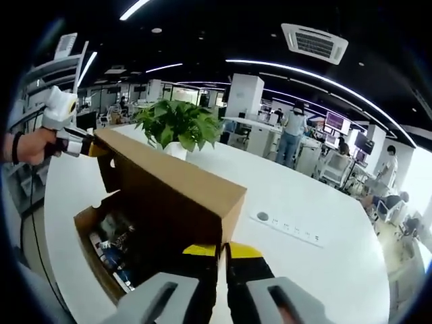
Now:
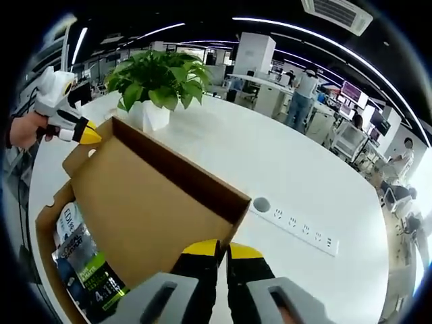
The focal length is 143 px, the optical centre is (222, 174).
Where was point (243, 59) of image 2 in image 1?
[234, 101]
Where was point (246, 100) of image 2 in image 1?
[238, 142]
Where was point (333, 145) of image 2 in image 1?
[321, 175]
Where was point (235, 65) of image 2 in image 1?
[227, 107]
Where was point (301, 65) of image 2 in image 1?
[288, 101]
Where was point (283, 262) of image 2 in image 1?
[283, 250]
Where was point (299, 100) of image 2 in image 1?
[287, 138]
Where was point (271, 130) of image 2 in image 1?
[264, 167]
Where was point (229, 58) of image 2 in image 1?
[221, 100]
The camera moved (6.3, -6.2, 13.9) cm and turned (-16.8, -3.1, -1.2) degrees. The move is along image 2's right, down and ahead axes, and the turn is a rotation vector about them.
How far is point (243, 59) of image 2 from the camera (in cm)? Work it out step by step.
In image 1: (234, 101)
Lens distortion: too large to triangulate
Depth by eye ≈ 363.6 cm
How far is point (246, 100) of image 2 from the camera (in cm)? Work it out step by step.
In image 1: (238, 142)
Lens distortion: too large to triangulate
Depth by eye ≈ 364.6 cm
